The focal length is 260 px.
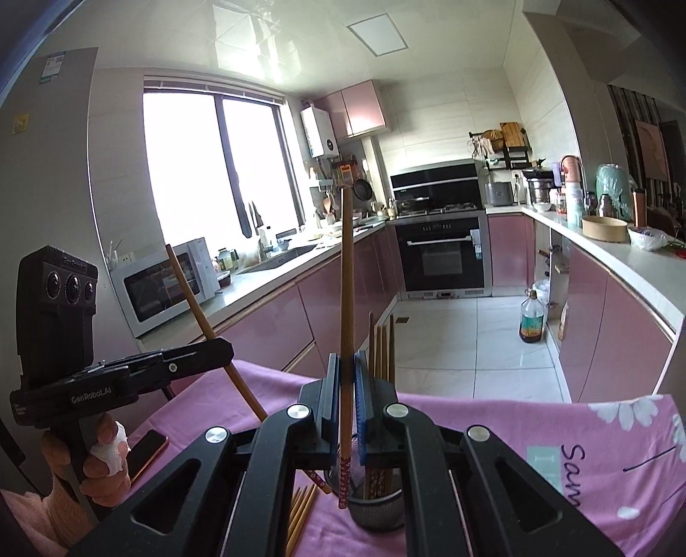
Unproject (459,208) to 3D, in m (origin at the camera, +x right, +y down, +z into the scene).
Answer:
(1.019, -0.777, 2.070)

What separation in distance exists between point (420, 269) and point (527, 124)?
1.846 metres

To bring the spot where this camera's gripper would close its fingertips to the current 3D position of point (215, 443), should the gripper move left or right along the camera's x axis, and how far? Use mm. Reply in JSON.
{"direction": "left", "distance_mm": 37}

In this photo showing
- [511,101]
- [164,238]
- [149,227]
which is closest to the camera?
[149,227]

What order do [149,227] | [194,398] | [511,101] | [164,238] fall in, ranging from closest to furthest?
[194,398] < [149,227] < [164,238] < [511,101]

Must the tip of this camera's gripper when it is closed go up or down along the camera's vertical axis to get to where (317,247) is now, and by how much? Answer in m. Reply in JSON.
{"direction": "up", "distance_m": 0.334}

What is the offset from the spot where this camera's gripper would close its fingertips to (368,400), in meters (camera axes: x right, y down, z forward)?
(0.007, -0.003, -0.048)

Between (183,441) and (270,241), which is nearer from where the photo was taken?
(183,441)

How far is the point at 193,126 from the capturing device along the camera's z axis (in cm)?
128.8

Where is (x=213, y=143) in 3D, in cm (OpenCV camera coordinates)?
(-92.3, -108.1, 146.2)

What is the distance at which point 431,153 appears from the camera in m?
2.300

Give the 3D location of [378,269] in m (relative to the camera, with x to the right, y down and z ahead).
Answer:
(0.289, -0.224, 2.176)

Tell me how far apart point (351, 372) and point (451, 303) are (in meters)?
2.281

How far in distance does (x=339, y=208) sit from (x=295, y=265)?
57.86 inches

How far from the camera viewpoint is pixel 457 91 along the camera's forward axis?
6.109ft

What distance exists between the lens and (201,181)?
141.5 centimetres

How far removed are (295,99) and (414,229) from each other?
1.757 metres

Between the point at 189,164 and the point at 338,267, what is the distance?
1186 millimetres

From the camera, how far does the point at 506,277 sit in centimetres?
197.3

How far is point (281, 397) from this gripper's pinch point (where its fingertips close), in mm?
365

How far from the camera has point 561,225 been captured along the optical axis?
867mm

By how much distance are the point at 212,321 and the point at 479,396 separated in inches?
49.37

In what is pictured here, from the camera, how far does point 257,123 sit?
1835 mm

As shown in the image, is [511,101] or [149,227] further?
[511,101]

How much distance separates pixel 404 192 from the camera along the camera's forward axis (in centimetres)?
248.6

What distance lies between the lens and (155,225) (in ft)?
3.459

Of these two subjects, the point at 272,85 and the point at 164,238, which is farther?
the point at 272,85
